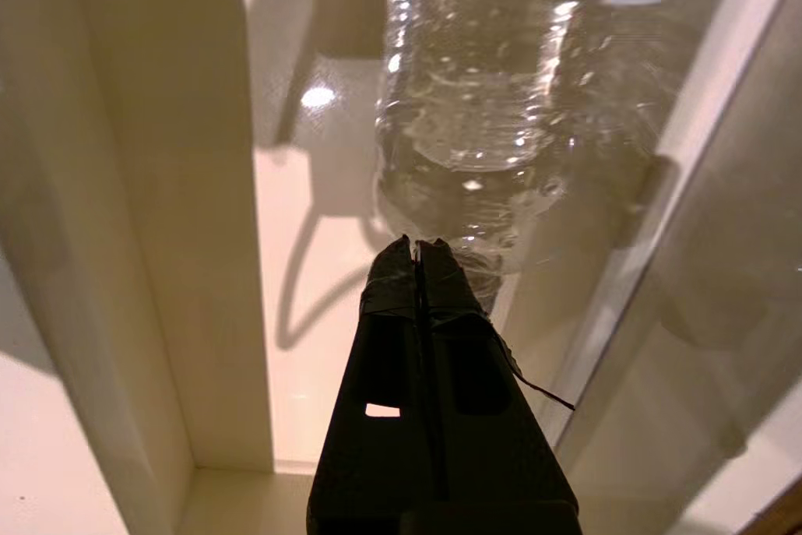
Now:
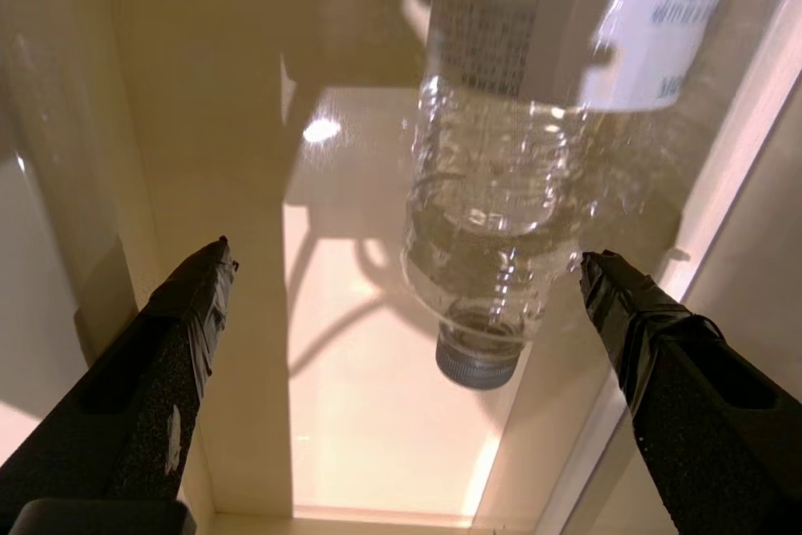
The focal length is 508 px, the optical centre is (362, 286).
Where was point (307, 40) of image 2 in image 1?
out of view
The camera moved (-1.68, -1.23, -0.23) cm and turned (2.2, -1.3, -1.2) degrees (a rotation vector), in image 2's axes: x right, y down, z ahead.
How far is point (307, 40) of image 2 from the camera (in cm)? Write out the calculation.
In image 1: out of view, so can't triangulate
Depth ≈ 16.3 cm
